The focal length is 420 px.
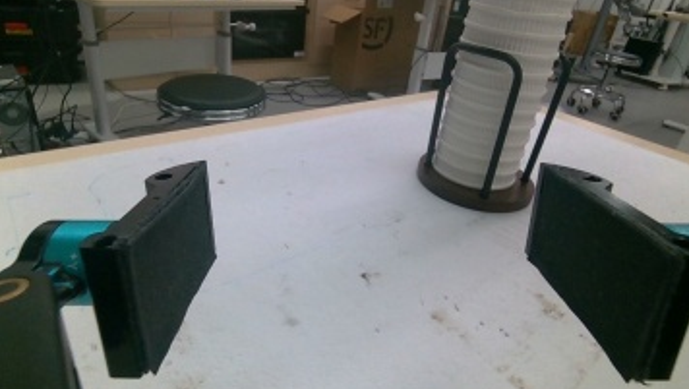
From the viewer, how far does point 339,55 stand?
274.5 cm

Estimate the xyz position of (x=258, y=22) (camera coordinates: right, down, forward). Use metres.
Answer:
(-0.542, -1.081, 2.581)

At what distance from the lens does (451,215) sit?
350mm

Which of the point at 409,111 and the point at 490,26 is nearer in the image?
the point at 490,26

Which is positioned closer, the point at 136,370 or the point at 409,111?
the point at 136,370

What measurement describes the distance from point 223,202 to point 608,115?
3.345 meters

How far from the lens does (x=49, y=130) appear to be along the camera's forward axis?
1.672 m

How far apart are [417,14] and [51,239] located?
94.23 inches

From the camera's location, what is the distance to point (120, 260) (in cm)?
6.1

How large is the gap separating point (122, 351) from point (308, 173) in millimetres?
324

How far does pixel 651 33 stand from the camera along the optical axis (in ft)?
11.843

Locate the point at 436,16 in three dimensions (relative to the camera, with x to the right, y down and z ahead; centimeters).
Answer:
(49.8, -97.0, 226.5)

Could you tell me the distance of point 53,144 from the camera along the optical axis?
64.50 inches

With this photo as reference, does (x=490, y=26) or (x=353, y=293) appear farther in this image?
(x=490, y=26)

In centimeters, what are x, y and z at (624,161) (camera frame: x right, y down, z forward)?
(33.4, -4.0, 50.7)

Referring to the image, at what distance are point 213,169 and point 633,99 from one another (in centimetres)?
402.0

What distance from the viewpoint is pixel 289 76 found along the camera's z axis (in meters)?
2.868

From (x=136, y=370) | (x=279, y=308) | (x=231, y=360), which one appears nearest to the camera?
(x=136, y=370)

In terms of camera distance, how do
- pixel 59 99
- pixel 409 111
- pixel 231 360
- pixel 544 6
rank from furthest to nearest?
pixel 59 99 → pixel 409 111 → pixel 544 6 → pixel 231 360

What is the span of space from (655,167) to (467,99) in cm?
31.2

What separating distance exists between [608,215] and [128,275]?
0.081 m

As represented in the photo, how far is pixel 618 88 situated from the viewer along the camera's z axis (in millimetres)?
3688

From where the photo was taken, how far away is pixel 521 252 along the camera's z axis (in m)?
0.316
